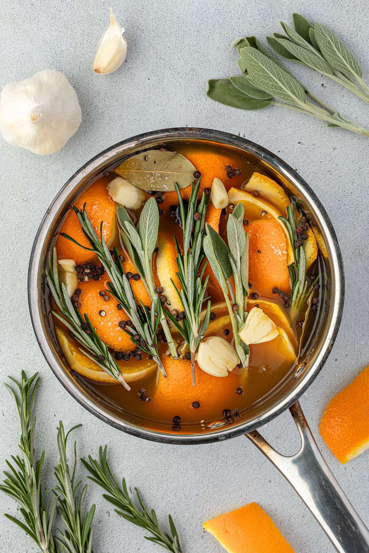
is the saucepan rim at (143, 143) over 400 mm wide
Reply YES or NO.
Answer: NO
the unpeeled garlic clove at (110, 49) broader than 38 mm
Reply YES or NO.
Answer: NO
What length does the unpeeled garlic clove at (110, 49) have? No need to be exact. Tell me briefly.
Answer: close to 44 mm
